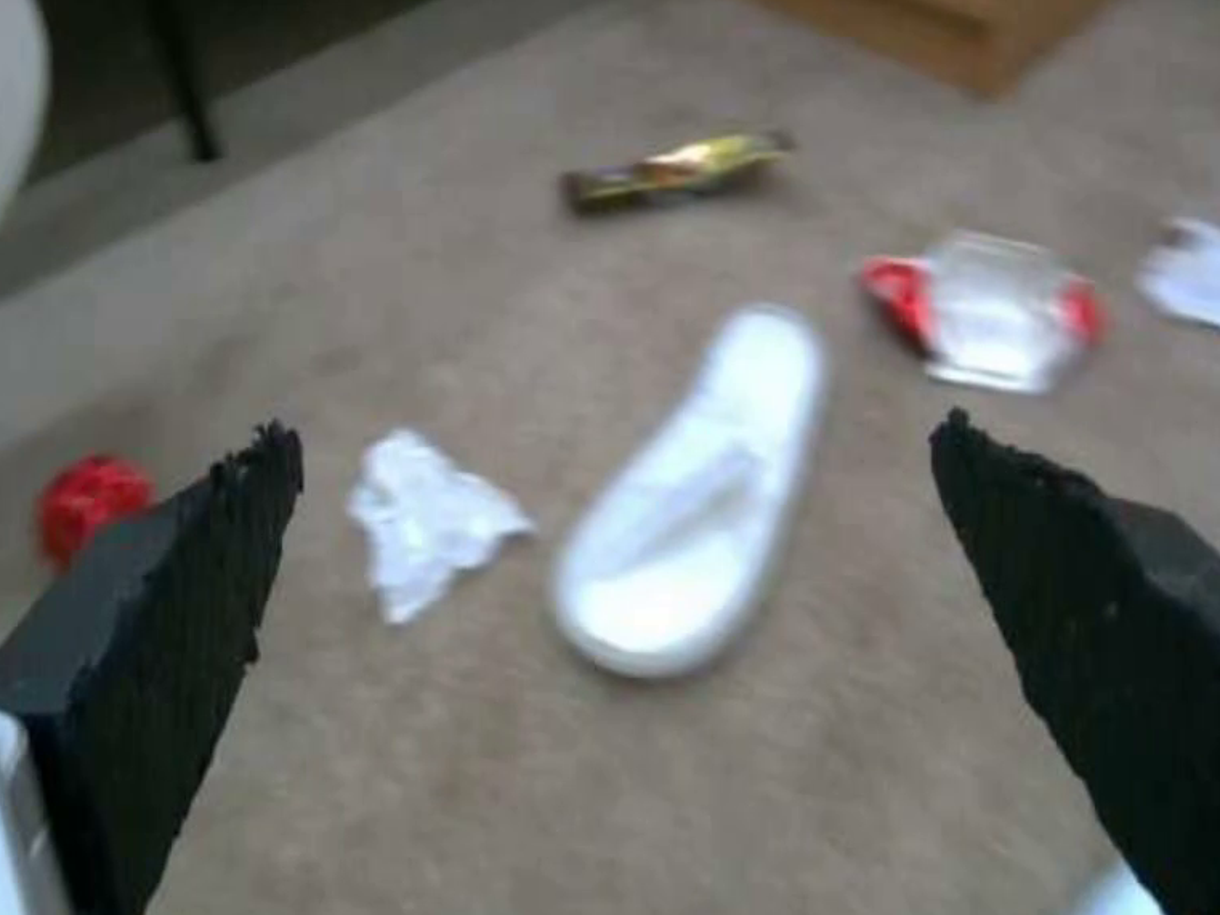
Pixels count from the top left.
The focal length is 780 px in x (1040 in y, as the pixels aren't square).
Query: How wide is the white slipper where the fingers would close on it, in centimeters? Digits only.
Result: 9.7
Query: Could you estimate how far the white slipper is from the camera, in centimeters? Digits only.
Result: 45.8
